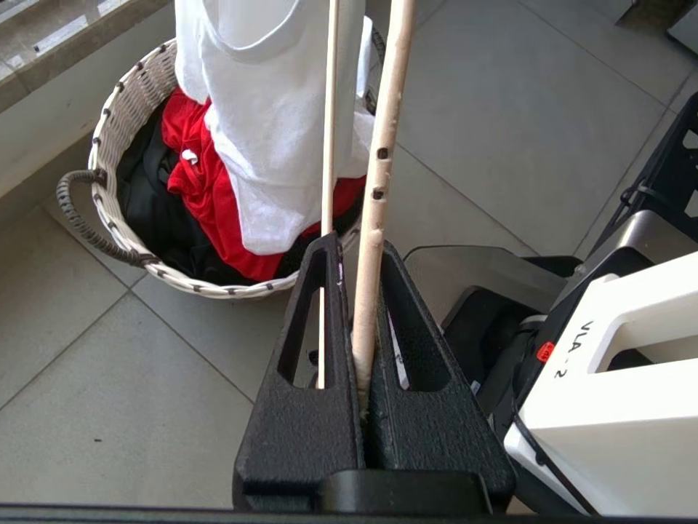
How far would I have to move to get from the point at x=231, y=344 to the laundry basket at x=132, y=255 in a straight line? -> Approximately 362mm.
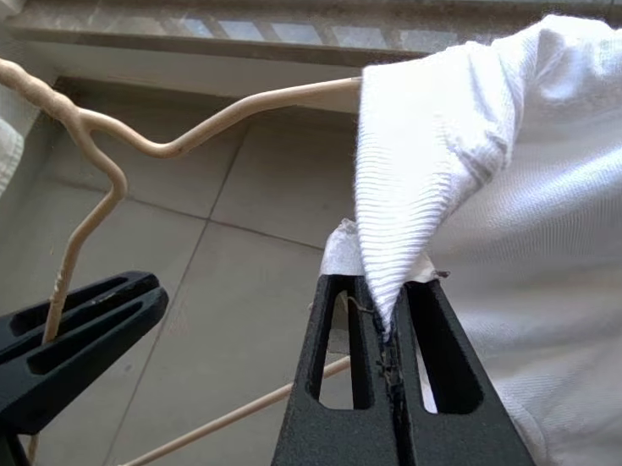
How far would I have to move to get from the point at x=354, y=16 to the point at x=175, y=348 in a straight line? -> Approximately 699mm.
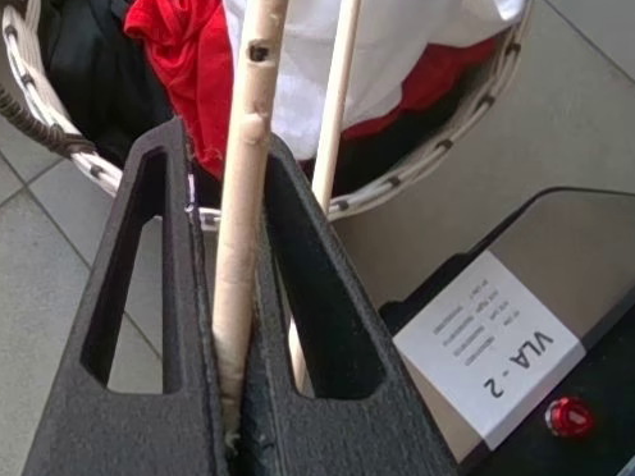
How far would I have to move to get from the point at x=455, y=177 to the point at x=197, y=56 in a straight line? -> Approximately 437mm.
